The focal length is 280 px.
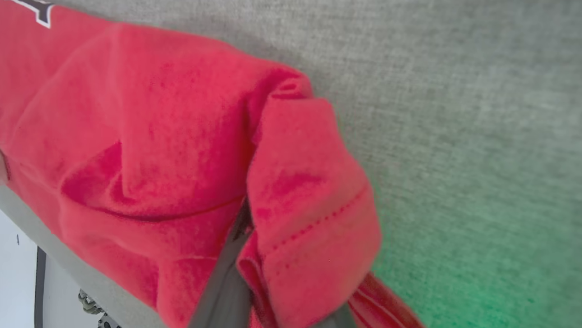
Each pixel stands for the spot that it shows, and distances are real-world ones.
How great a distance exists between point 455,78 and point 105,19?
6.29 inches

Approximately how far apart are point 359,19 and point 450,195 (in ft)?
0.187

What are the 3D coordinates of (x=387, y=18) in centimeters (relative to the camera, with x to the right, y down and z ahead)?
(2.7, -4.2, 8.2)

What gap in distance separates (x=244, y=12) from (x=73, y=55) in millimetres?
95

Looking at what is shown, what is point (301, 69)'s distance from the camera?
0.094m

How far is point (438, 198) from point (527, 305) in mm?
35

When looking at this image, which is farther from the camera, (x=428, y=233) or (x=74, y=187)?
(x=74, y=187)

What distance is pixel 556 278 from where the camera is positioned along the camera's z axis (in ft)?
0.235

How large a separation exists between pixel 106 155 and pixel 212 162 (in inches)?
2.95

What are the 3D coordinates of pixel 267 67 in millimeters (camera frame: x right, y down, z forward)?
(-7, -29, 84)

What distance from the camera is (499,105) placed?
2.89 inches

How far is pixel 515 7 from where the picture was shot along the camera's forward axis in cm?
7.0

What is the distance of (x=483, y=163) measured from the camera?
7.6 centimetres

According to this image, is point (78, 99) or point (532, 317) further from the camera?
point (78, 99)

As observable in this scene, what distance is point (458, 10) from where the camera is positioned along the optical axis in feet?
0.247

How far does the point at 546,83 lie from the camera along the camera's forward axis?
6.9 cm

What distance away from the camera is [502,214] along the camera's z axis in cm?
7.5

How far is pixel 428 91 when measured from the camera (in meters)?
0.080

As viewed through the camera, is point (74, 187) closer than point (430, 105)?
No

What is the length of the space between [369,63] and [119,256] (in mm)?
143

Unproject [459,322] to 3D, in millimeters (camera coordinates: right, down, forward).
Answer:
(49, 46, 83)
